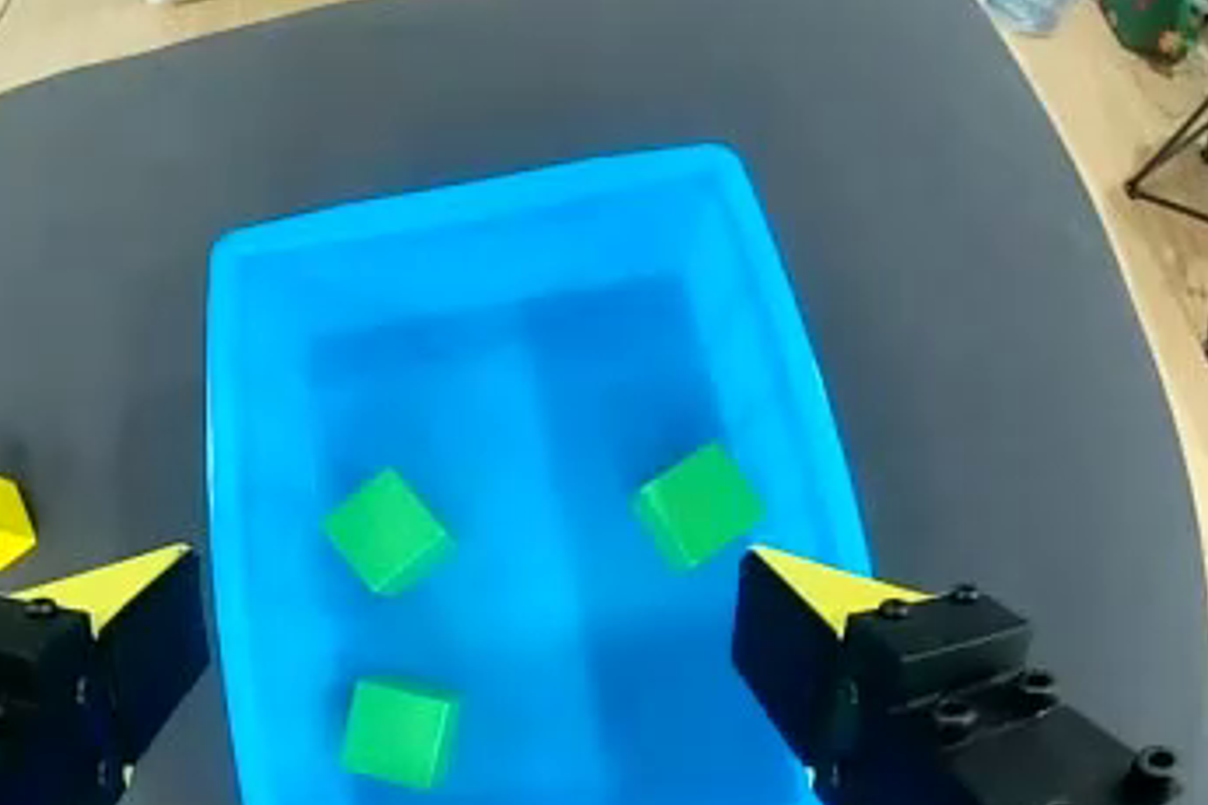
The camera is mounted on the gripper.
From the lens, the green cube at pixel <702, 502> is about 21.0 centimetres away.
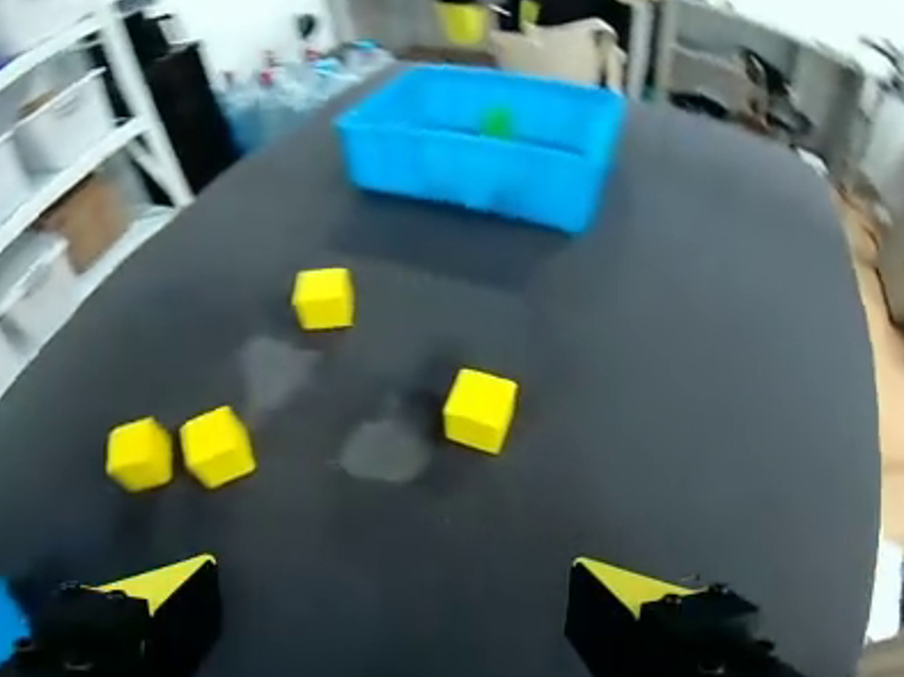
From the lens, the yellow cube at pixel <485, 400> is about 25.3 centimetres away.
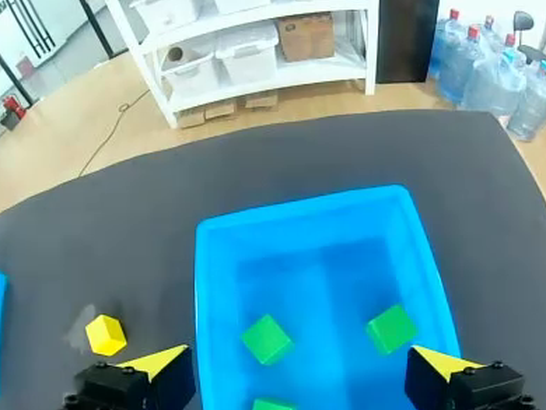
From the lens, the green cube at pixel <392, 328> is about 21.0 centimetres away.
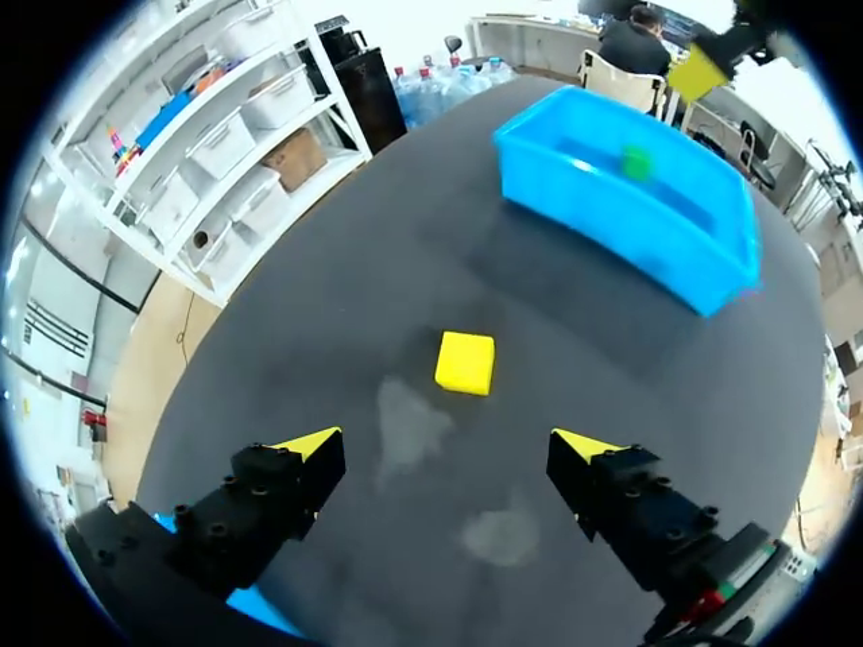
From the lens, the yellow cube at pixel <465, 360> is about 16.5 centimetres away.
